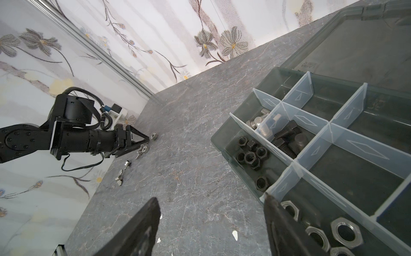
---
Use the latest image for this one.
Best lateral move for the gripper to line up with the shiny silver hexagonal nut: right.
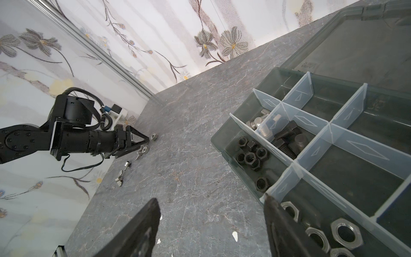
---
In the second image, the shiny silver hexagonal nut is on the right.
